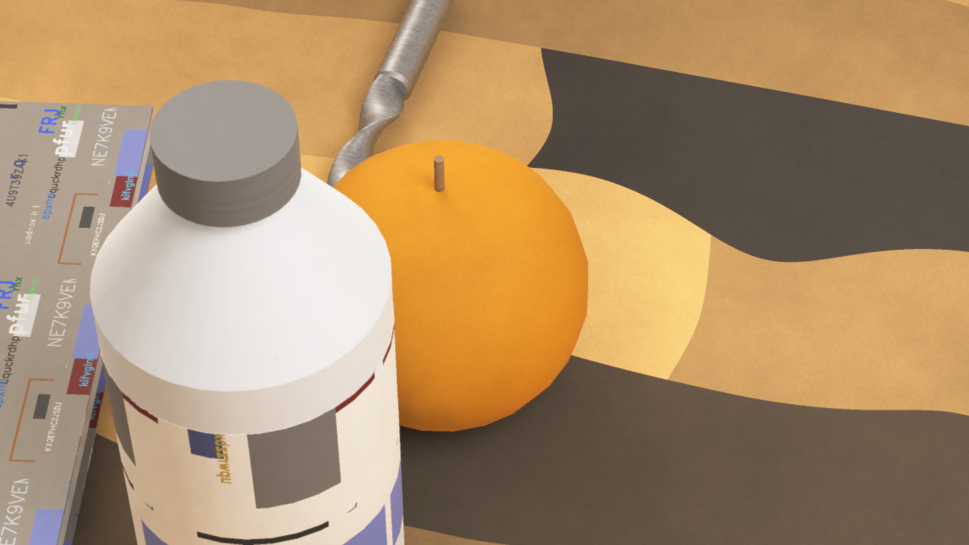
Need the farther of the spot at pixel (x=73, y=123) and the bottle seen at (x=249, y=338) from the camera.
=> The spot at pixel (x=73, y=123).
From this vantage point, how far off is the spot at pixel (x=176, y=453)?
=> 0.483 m.
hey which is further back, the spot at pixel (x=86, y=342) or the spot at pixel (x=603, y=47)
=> The spot at pixel (x=603, y=47).
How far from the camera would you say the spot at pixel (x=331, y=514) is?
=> 0.504 m.
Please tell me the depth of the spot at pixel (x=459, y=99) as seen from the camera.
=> 0.671 m.
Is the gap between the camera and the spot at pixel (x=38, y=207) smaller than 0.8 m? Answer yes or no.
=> Yes.
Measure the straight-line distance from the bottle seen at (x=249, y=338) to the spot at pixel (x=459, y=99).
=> 0.223 m.
